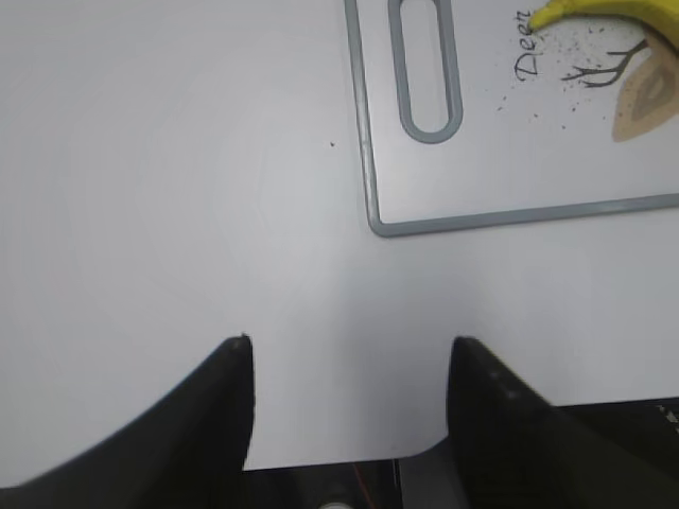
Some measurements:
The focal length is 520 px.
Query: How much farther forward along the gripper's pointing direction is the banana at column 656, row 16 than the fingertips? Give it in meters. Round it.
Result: 0.24
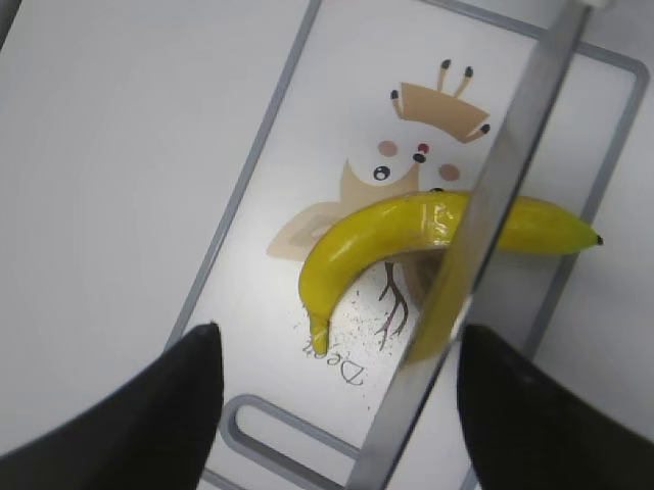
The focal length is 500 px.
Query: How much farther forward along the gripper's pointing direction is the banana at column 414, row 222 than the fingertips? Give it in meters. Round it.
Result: 0.18
